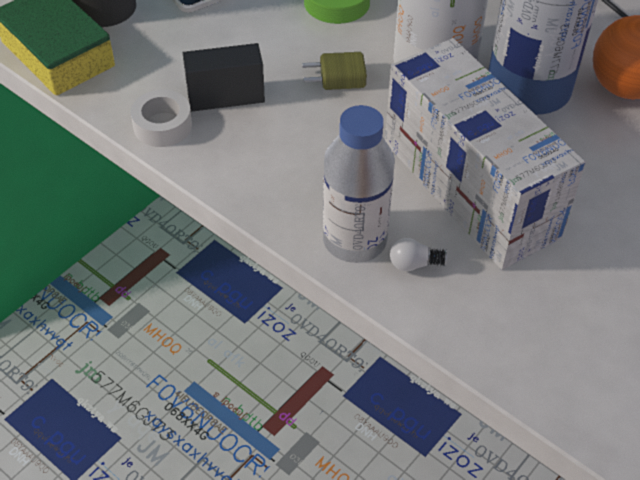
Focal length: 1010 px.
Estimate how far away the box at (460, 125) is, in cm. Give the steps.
True span ≈ 18.4 cm
Opposite edges: (401, 61), (561, 236)
Span in pixels = √((561 - 401)² + (236 - 61)²) = 237 px
Depth = focal length · true span / span in pixels = 1010 · 18.4 / 237 = 78.4 cm
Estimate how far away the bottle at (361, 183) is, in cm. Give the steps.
True span ≈ 4.8 cm
Opposite edges: (324, 183), (392, 184)
Span in pixels = √((392 - 324)² + (184 - 183)²) = 68 px
Depth = focal length · true span / span in pixels = 1010 · 4.8 / 68 = 71.3 cm
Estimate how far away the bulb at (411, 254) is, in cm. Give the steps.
True span ≈ 4.2 cm
Opposite edges: (390, 254), (446, 254)
Span in pixels = 446 - 390 = 56 px
Depth = focal length · true span / span in pixels = 1010 · 4.2 / 56 = 75.8 cm
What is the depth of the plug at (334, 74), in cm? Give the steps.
True span ≈ 3.3 cm
Opposite edges: (333, 53), (335, 89)
Span in pixels = √((335 - 333)² + (89 - 53)²) = 36 px
Depth = focal length · true span / span in pixels = 1010 · 3.3 / 36 = 92.6 cm
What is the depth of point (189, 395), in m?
1.705
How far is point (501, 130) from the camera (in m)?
0.736
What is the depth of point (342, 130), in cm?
68.4
